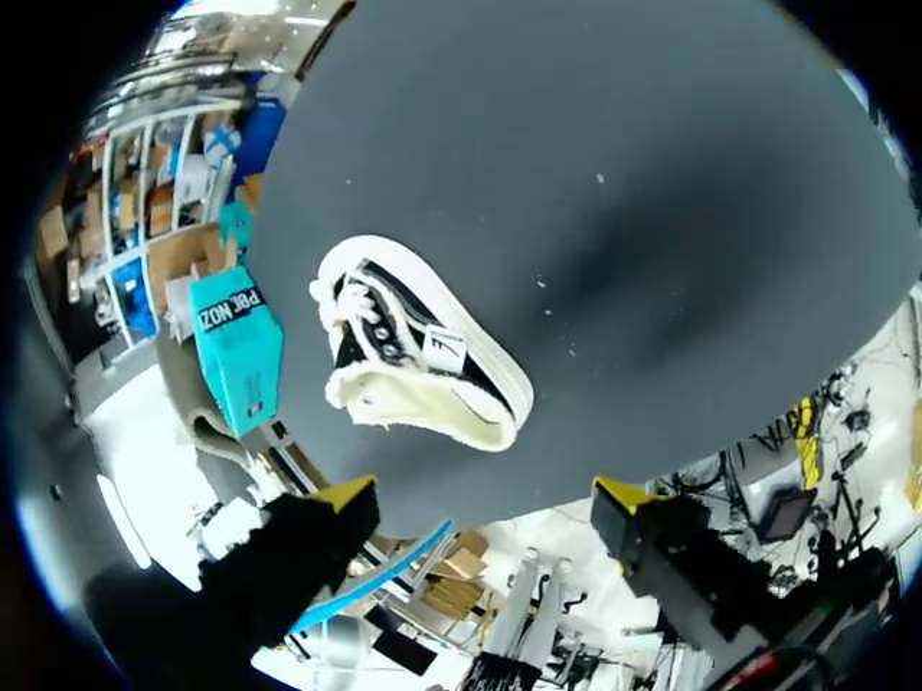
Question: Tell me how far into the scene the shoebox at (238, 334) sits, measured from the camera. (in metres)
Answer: about 0.408 m

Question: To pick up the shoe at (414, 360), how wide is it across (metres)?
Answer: about 0.141 m

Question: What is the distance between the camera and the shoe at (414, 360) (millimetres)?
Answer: about 219 mm

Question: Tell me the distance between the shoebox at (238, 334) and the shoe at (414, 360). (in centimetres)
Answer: about 43.0 cm

